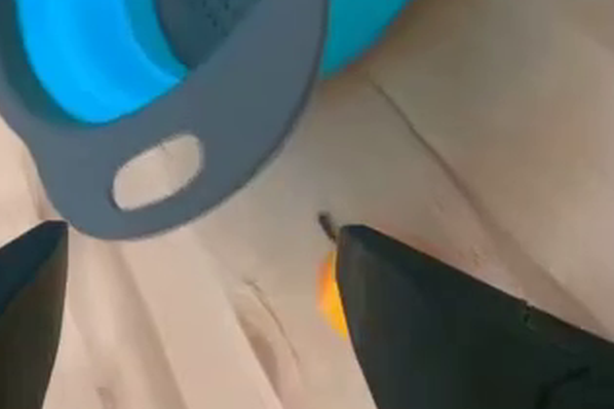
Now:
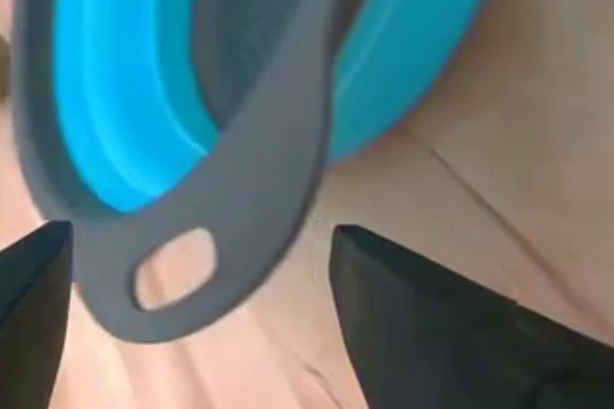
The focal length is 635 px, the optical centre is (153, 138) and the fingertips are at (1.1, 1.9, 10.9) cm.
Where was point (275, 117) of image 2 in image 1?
[272, 37]
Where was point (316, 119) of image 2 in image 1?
[313, 39]
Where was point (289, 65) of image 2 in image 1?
out of view
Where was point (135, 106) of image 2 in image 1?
[97, 27]
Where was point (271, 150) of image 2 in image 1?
[265, 67]
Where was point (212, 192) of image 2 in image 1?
[200, 104]
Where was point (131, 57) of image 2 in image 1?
out of view
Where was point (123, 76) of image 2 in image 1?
out of view
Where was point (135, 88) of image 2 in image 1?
[97, 10]
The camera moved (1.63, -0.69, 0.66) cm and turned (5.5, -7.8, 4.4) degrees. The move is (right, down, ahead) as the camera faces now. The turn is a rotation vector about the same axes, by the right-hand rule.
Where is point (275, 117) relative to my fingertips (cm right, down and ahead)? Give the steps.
Match in image 1: (272, 37)
Lens distortion: small
Without the rotation = (272, 37) rotated by (-5.5, 7.8, -4.4) degrees = (356, 84)
Disparity in x = 356 - 275 = 81 px
Pixels from centre = 356 - 153 = 203 px
Depth = (focal length · move right - pixels from centre · move ahead) / disparity = (635 · 1.63 - 203 · 0.66) / 81 = (1035.05 - 133.98) / 81 = 901.07 / 81 = 11.1 cm
Right of the camera = (x - centre x) · depth / focal length = (275 - 153) · 11.1 / 635 = 2.1 cm
Down from the camera = (y - centre y) · depth / focal length = (117 - 138) · 11.1 / 635 = -0.4 cm
Offset = (right, down, depth) - fingertips = (2.1, -0.4, 11.1) - (1.1, 1.9, 10.9) = (1.0, -2.3, 0.2) cm
Would closing now pinch that exact spot? no
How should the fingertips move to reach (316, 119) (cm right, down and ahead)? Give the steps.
Match in image 1: (313, 39)
Lens distortion: small
Without the rotation = (313, 39) rotated by (-5.5, 7.8, -4.4) degrees = (400, 82)
Disparity in x = 400 - 316 = 84 px
Pixels from centre = 400 - 153 = 247 px
Depth = (focal length · move right - pixels from centre · move ahead) / disparity = (635 · 1.63 - 247 · 0.66) / 84 = (1035.05 - 163.02) / 84 = 872.03 / 84 = 10.4 cm
Right of the camera = (x - centre x) · depth / focal length = (316 - 153) · 10.4 / 635 = 2.7 cm
Down from the camera = (y - centre y) · depth / focal length = (119 - 138) · 10.4 / 635 = -0.3 cm
Offset = (right, down, depth) - fingertips = (2.7, -0.3, 10.4) - (1.1, 1.9, 10.9) = (1.6, -2.2, -0.5) cm
Would closing now pinch that exact spot? no
